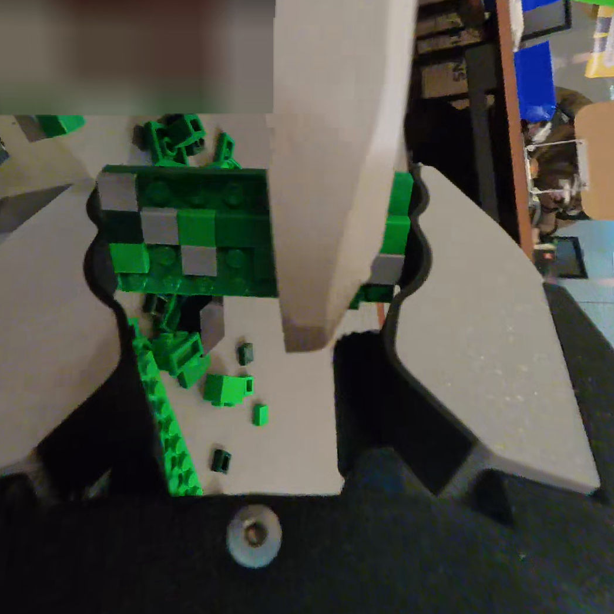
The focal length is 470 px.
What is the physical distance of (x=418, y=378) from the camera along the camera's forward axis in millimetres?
76

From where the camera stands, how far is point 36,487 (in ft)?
0.213

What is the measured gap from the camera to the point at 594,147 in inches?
54.58

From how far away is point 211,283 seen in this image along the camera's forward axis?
0.374 feet

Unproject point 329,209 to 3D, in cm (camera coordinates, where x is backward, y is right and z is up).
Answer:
(-5.6, 0.3, 1.2)

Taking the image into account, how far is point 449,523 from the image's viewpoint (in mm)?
58

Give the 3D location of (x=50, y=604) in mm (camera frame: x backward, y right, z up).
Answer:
(-50, -25, -27)

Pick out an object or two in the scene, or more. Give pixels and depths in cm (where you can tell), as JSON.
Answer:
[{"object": "green studded plate", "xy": [171, 426]}, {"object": "flat green panel", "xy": [187, 230], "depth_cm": 10.4}]

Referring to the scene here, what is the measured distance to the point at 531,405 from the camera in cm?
7.4

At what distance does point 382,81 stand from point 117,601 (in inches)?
2.22

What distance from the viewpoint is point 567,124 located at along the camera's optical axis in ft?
4.895

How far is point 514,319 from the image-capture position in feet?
0.283
